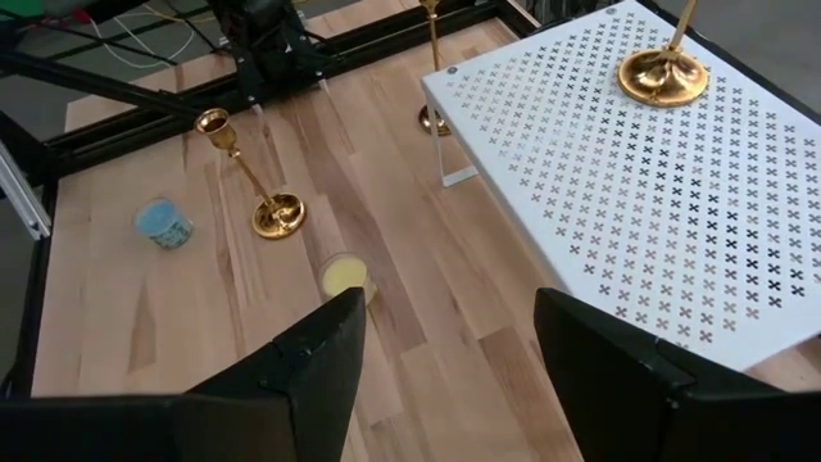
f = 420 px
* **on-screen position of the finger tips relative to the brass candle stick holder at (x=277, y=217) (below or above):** below
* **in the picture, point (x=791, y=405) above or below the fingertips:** below
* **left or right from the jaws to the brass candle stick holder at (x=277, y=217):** left
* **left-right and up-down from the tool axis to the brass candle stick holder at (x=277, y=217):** 7.1 in to the left / 4.1 in down
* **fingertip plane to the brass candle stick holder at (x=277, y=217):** 15.1 in
